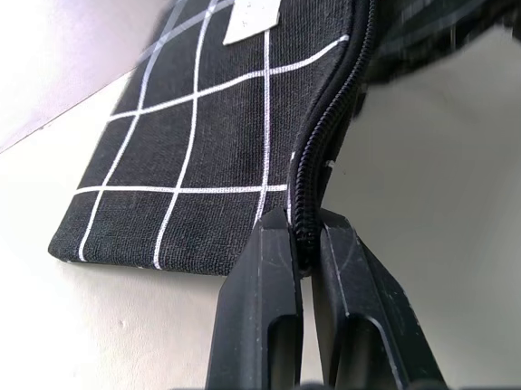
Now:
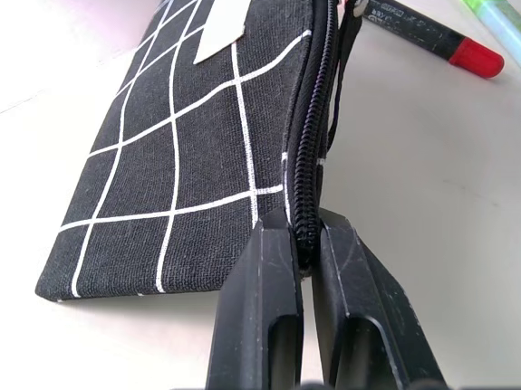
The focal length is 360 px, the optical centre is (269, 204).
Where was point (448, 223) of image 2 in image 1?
out of view
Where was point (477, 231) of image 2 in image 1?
out of view
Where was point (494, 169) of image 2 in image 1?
out of view
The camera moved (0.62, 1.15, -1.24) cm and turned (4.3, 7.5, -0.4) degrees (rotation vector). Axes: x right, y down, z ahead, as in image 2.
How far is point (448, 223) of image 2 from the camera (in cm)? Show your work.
In image 1: out of view, so can't triangulate
Depth ≈ 17.5 cm
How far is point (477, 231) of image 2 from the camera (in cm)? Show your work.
In image 1: out of view, so can't triangulate
Depth ≈ 17.6 cm
